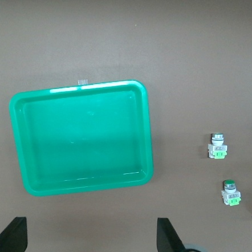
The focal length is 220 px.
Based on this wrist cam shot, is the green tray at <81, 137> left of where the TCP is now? yes
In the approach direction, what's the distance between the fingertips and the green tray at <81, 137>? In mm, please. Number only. 409
